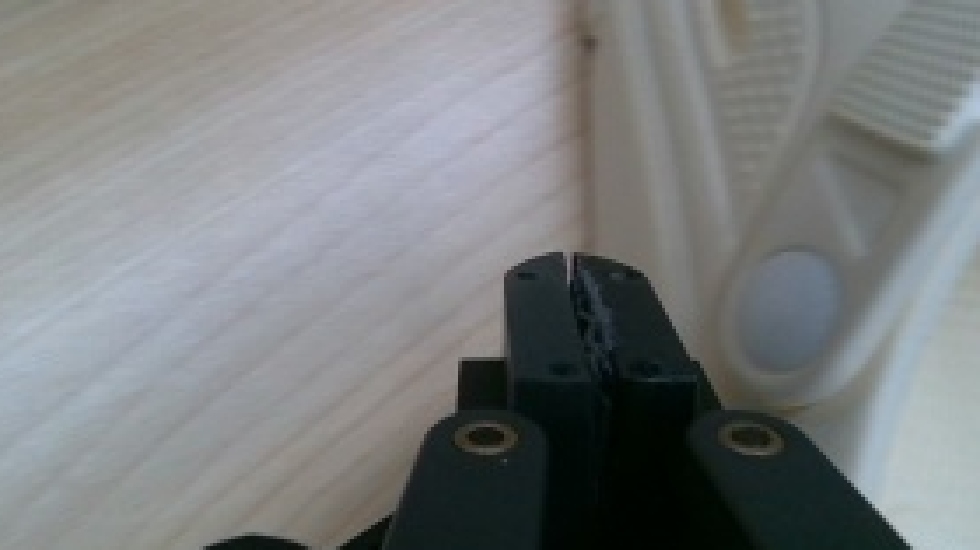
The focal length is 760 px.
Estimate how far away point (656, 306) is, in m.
0.10
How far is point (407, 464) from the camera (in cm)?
13.1
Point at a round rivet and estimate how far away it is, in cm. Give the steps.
Pixel: (789, 310)
Edge pixels: (789, 250), (789, 369)
Apparent size = 369 - 250 = 119 px
True size ≈ 1.5 cm
Distance from the camera = focal length × true size / apparent size = 760 × 1.5 / 119 = 9.6 cm
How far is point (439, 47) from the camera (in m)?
0.15
